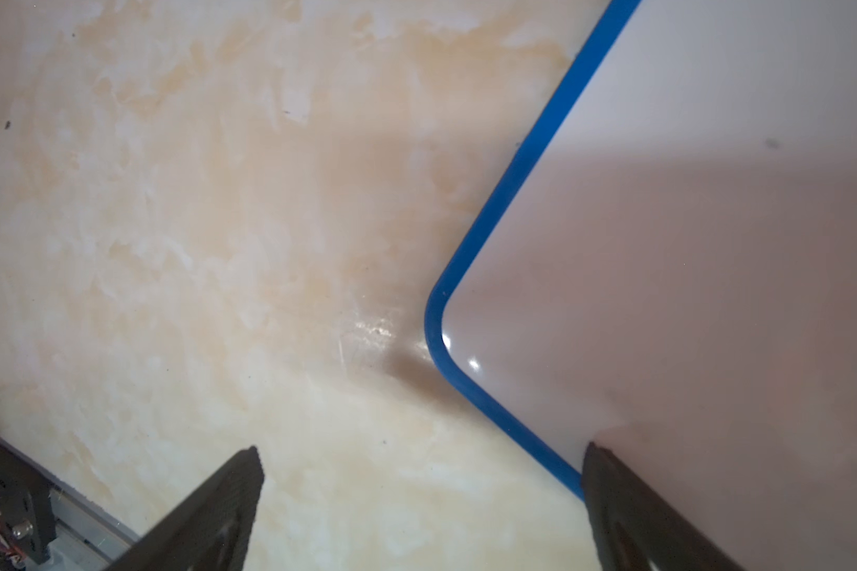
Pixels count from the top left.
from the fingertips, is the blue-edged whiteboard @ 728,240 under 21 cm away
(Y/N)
Y.
